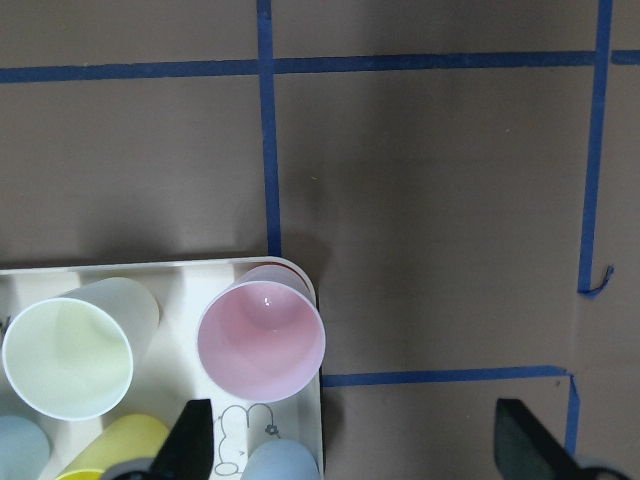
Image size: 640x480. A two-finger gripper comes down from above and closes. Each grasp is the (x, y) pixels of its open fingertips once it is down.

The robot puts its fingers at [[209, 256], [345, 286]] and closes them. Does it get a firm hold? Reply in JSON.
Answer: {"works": false, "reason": "off_balance"}

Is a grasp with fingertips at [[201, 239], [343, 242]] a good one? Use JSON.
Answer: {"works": false, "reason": "misses"}

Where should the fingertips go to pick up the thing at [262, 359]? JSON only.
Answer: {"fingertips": [[196, 311], [331, 342]]}

